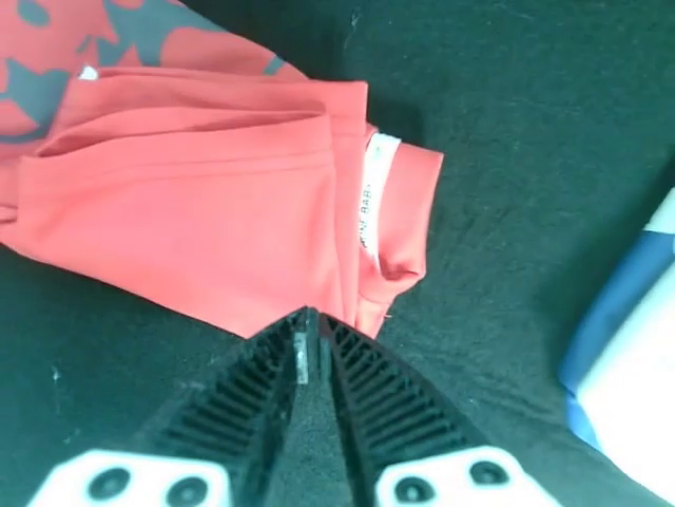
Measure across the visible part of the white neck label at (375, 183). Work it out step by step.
Physical span ≈ 4.4 cm
Endpoints: (365, 250), (384, 135)
Apparent span = √((384 - 365)² + (250 - 135)²) = 117 px
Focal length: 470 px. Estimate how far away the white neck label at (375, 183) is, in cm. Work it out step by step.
Depth = focal length × physical span / apparent span = 470 × 4.4 / 117 = 17.7 cm
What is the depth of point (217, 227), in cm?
17.5
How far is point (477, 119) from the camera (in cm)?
20.3
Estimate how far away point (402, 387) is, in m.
0.10
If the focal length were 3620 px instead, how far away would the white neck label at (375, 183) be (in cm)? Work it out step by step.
Depth = focal length × physical span / apparent span = 3620 × 4.4 / 117 = 136.1 cm
